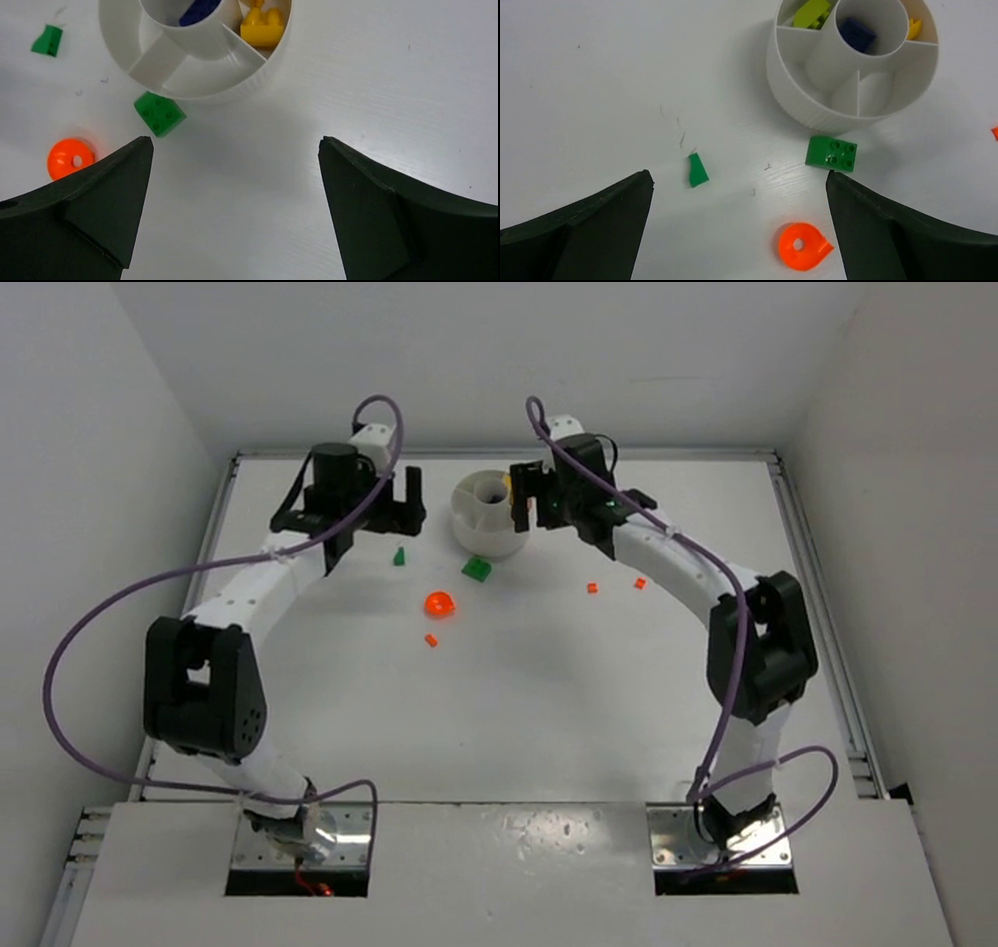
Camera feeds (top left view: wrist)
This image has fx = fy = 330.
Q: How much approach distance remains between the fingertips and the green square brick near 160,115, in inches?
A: That'd be 4.3 inches.
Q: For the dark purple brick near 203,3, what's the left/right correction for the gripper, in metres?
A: 0.027 metres to the left.
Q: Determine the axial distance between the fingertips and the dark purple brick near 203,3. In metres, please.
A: Roughly 0.152 metres ahead of the tips.
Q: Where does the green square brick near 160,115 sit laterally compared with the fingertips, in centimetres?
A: I'd say 7.2 centimetres to the left.
